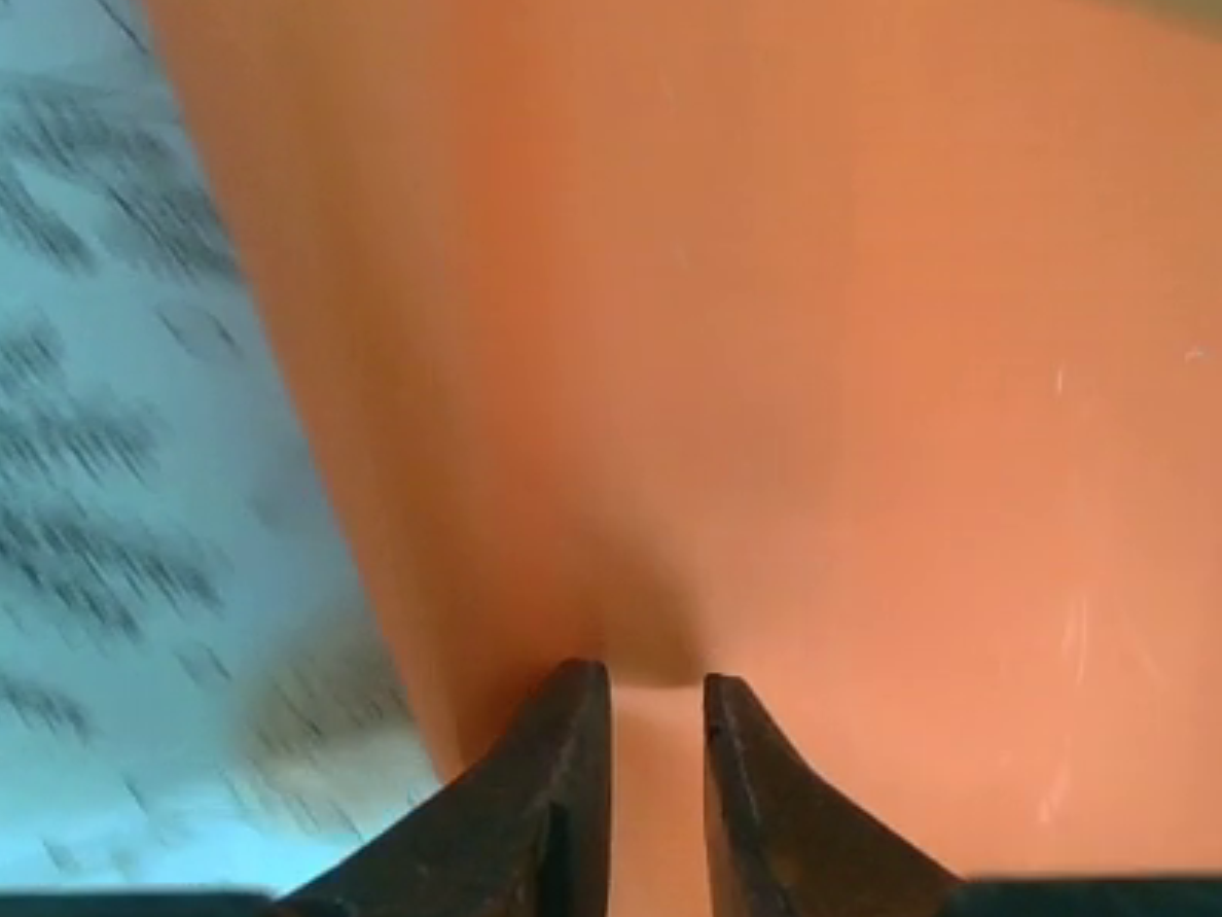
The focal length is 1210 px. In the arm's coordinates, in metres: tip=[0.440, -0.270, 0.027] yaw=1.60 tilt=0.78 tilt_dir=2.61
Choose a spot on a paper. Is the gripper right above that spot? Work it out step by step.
Paper: pixel (964, 415)
Where the gripper would land: (621, 670)
Gap right in the picture ~ 0.052 m
Gap up in the picture ~ 0.030 m
Picture right, in the arm's axes = (cos(yaw), sin(yaw)) = (cos(1.60), sin(1.60)) = (-0.029, 1.000)
Picture up, in the arm's axes = (-sin(yaw), cos(yaw)) = (-1.000, -0.029)
Move = gap right * picture right + gap up * picture up = 0.052 * (-0.029, 1.000) + 0.030 * (-1.000, -0.029) = (-0.032, 0.051) m
New position = tip + move = (0.440, -0.270) + (-0.032, 0.051) = (0.408, -0.219) m
Length of the move = sqrt((-0.032)**2 + 0.051**2) = 0.060 m
Lined up (within 0.02 m)? 0.060 >= 0.02, so no
